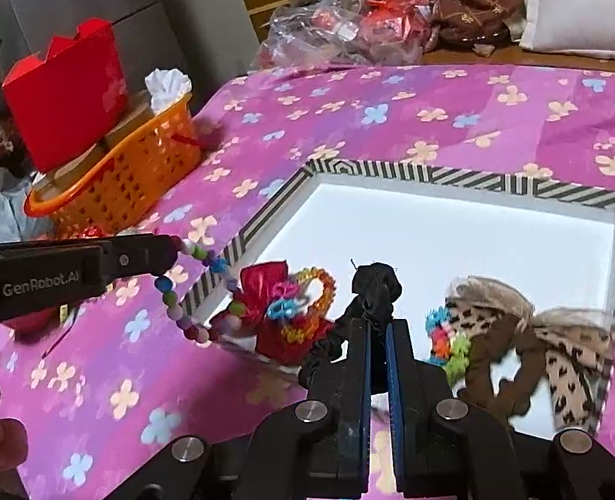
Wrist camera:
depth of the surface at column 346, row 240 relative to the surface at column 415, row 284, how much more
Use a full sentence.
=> From the viewpoint, the surface at column 346, row 240 is farther than the surface at column 415, row 284 by approximately 6.8 cm.
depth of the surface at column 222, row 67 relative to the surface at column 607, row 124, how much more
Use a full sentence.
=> From the viewpoint, the surface at column 222, row 67 is farther than the surface at column 607, row 124 by approximately 128.8 cm.
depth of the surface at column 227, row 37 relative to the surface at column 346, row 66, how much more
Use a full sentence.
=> From the viewpoint, the surface at column 227, row 37 is farther than the surface at column 346, row 66 by approximately 71.4 cm.
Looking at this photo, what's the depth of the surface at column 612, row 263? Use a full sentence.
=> The surface at column 612, row 263 lies at roughly 24.5 cm from the camera.
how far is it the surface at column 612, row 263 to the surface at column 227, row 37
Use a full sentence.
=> The surface at column 227, row 37 lies at a distance from the surface at column 612, row 263 of about 166.4 cm.
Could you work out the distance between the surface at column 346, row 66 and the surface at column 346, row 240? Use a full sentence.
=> A straight line from the surface at column 346, row 66 to the surface at column 346, row 240 would be 56.4 cm long.
